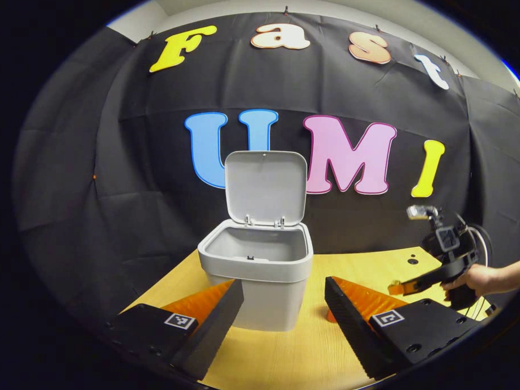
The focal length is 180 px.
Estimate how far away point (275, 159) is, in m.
0.415
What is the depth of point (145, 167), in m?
0.603
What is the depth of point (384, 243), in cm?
76.0
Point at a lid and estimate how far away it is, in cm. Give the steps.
Pixel: (266, 174)
Edge pixels: (225, 188), (305, 188)
Apparent span = 305 − 225 = 80 px
Real span ≈ 20.0 cm
Distance from the camera = focal length × real span / apparent span = 180 × 20.0 / 80 = 45.0 cm
